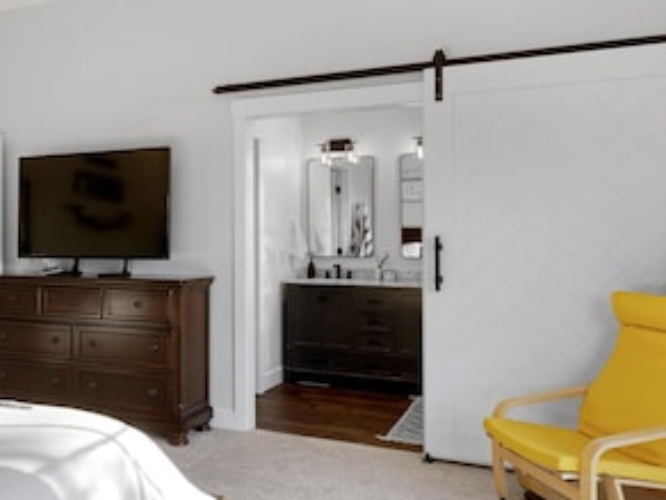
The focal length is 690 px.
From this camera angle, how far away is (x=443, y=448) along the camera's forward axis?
389cm

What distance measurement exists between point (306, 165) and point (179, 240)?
2113 millimetres

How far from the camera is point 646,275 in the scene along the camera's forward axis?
362cm

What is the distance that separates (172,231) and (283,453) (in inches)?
60.7

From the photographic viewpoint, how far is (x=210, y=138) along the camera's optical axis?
4300 millimetres

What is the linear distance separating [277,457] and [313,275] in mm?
2596

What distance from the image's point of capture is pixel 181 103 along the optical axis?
14.3 feet

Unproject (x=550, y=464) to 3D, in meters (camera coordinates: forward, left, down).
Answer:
(2.88, -0.79, 0.81)

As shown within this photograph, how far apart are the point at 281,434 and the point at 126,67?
2.58m

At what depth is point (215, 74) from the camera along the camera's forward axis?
169 inches

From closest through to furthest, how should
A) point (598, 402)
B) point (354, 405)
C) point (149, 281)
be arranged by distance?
point (598, 402) < point (149, 281) < point (354, 405)

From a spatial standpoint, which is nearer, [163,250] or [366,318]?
[163,250]

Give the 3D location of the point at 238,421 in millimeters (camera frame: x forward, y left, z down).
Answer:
(4278, 606, 1056)

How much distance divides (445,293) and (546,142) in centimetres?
90

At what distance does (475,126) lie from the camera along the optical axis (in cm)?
382

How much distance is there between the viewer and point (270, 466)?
3.63m

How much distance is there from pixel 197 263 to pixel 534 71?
217cm

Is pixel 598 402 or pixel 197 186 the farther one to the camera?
pixel 197 186

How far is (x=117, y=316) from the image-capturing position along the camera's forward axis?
399 cm

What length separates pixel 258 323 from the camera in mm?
5215

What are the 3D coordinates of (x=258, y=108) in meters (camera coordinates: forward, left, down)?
(4.20, 0.47, -0.86)

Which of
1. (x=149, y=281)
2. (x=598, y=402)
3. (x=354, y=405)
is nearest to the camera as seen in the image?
(x=598, y=402)

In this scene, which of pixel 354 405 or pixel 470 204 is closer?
pixel 470 204
